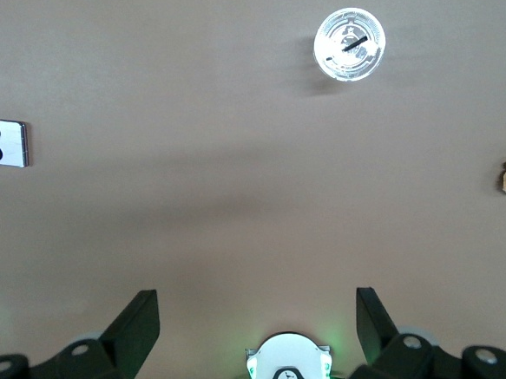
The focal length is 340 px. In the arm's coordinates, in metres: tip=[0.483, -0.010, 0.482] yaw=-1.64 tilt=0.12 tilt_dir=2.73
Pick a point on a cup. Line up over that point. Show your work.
Cup: pixel (349, 45)
Going straight down, the gripper lands at: (281, 145)
Error right in the image ≈ 0.098 m
Error up in the image ≈ 0.159 m
Image right, in the arm's axes = (cos(yaw), sin(yaw)) = (cos(-1.64), sin(-1.64)) = (-0.069, -0.998)
Image up, in the arm's axes = (-sin(yaw), cos(yaw)) = (0.998, -0.069)
Move = error right × image right + error up × image up = 0.098 × (-0.069, -0.998) + 0.159 × (0.998, -0.069) = (0.152, -0.109) m
Goal = tip + move = (0.483, -0.010) + (0.152, -0.109) = (0.635, -0.119) m
Length of the move = √(0.152² + (-0.109)²) = 0.187 m
Lined up before moving (within 0.02 m)? 0.187 ≥ 0.02, so no
